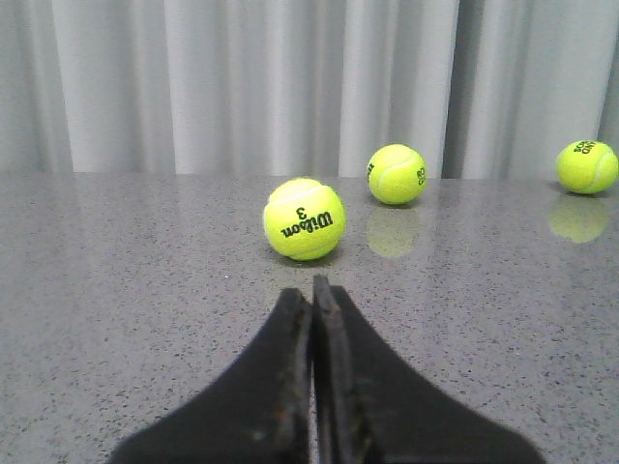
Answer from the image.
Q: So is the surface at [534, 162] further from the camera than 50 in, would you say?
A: no
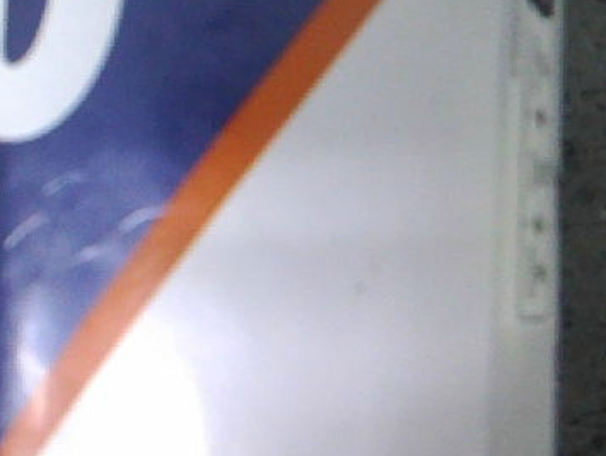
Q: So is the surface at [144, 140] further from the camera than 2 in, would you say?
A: yes
